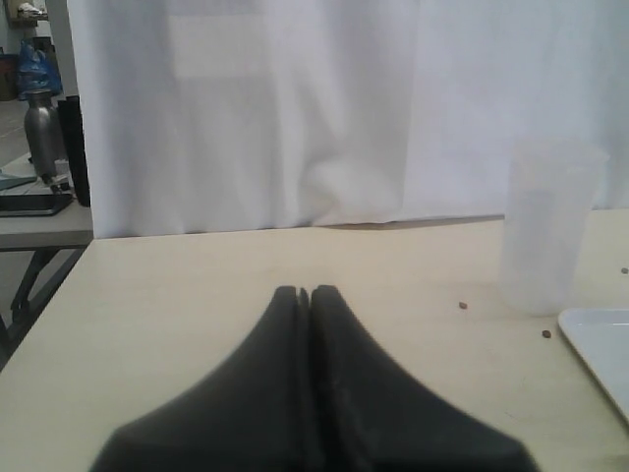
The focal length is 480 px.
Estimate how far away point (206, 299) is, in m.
0.56
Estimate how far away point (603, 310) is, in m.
0.50
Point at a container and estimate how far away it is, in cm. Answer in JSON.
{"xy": [545, 231], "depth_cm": 46.7}
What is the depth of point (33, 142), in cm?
100.6
